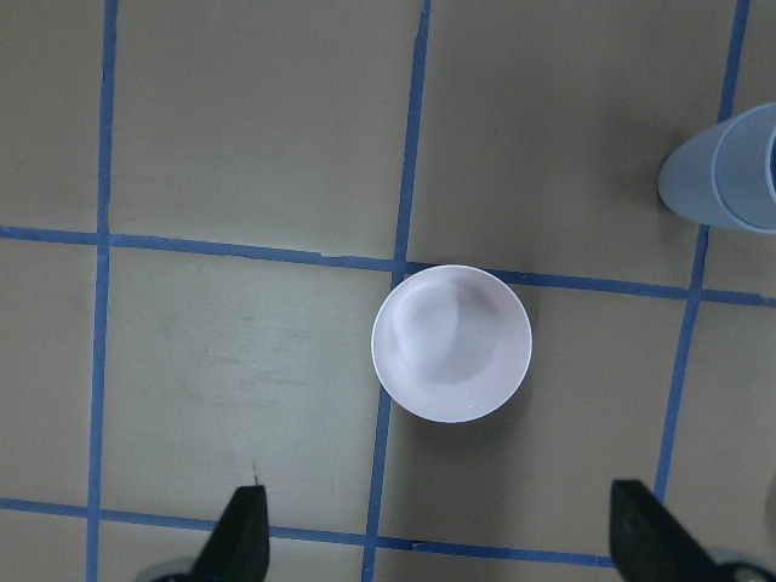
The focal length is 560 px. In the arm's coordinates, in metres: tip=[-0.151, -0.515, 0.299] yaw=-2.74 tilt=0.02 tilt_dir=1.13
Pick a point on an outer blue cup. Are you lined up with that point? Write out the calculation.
Outer blue cup: at (715, 182)
Where the gripper would land: (411, 320)
Gap right in the image ≈ 0.185 m
Gap up in the image ≈ 0.101 m
Image right, in the arm's axes = (cos(yaw), sin(yaw)) = (cos(-2.74), sin(-2.74)) = (-0.920, -0.391)
Image up, in the arm's axes = (-sin(yaw), cos(yaw)) = (0.391, -0.920)
Move = gap right × image right + gap up × image up = 0.185 × (-0.920, -0.391) + 0.101 × (0.391, -0.920) = (-0.131, -0.165) m
Goal = tip + move = (-0.151, -0.515) + (-0.131, -0.165) = (-0.282, -0.680) m
Distance to move = √((-0.131)² + (-0.165)²) = 0.211 m
Lined up (within 0.02 m)? 0.211 ≥ 0.02, so no
